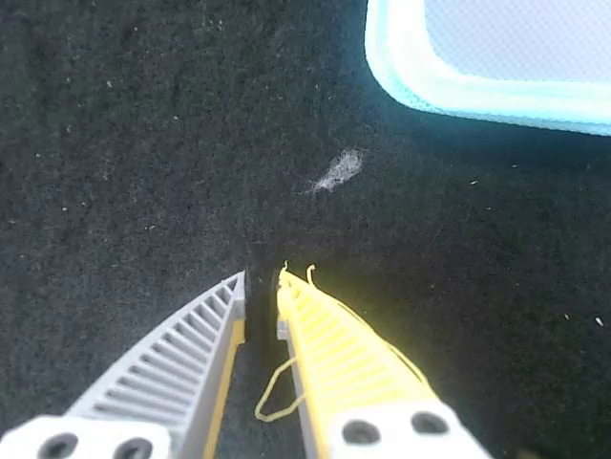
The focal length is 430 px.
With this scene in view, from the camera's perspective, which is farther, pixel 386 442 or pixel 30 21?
pixel 30 21

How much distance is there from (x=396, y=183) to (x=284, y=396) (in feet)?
0.241

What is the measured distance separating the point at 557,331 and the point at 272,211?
3.68 inches

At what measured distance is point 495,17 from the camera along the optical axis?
0.441ft

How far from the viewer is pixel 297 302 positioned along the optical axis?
0.113 metres

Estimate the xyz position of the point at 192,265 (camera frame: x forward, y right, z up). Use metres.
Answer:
(0.134, -0.032, -0.013)

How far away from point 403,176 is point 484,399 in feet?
0.234

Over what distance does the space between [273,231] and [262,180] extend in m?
0.017

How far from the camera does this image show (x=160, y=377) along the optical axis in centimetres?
8.7

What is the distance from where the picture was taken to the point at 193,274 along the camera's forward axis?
13.4 cm

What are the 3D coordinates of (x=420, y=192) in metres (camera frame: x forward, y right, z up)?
(0.135, 0.039, 0.010)

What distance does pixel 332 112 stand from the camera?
0.137 meters

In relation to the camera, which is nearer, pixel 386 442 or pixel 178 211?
pixel 386 442

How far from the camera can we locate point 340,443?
70mm

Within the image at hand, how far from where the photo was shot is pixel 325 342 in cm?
9.8

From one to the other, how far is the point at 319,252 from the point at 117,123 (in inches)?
2.95

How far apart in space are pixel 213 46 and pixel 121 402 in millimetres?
106

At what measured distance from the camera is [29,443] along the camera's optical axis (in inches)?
2.67

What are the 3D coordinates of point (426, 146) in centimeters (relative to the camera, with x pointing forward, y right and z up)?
(13.6, 4.1, 2.4)

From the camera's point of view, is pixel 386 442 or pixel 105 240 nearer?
pixel 386 442

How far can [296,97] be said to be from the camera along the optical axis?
13.7cm
